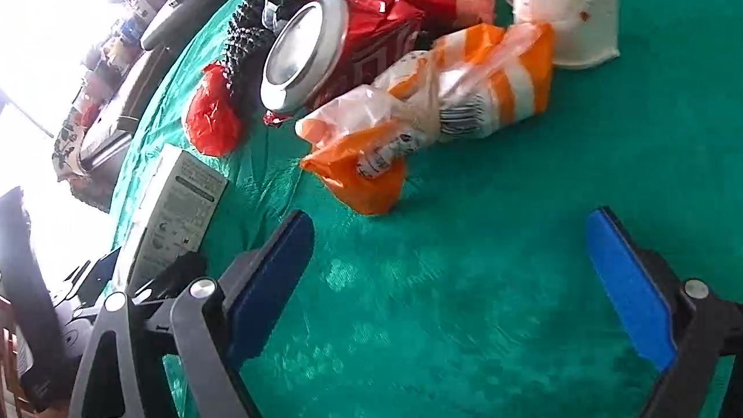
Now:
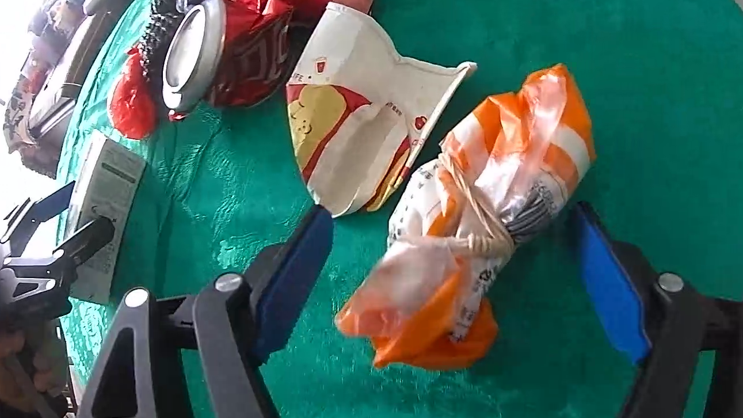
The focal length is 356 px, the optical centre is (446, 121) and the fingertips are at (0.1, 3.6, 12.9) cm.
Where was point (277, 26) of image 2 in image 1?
[403, 32]
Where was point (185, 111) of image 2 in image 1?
[287, 113]
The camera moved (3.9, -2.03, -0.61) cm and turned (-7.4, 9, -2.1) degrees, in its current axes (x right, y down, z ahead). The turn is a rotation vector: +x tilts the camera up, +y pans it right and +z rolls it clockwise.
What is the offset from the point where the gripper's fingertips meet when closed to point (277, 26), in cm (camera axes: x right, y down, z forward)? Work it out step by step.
Match in image 1: (403, 32)
Lens distortion: too large to triangulate
Depth ≈ 16.2 cm
Right of the camera ≈ -8.6 cm
Down from the camera ≈ -4.9 cm
From the fingertips = (right, down, depth) - fingertips = (-8.6, -4.9, 16.2) - (0.1, 3.6, 12.9) = (-8.7, -8.5, 3.3) cm
Between the fingers? no
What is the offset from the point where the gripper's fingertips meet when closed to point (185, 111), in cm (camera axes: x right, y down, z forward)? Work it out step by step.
Match in image 1: (287, 113)
Lens distortion: large, but it has little effect on this depth
Corrected for the turn = (287, 113) rotated by (7.4, -9, 2.1) degrees = (213, 56)
Shift in y = 56 - 111 = -55 px
Pixels from centre = 56 - 121 = -65 px
Depth = (focal length * move down - pixels from centre * move ahead) / shift = (356 * (-2.03) - (-65) * (-0.61)) / (-55) = (-722.68 - 39.65) / (-55) = -762.33 / (-55) = 13.9 cm
Right of the camera ≈ -12.7 cm
Down from the camera ≈ -0.5 cm
From the fingertips = (right, down, depth) - fingertips = (-12.7, -0.5, 13.9) - (0.1, 3.6, 12.9) = (-12.8, -4.1, 1.0) cm
Between the fingers? no
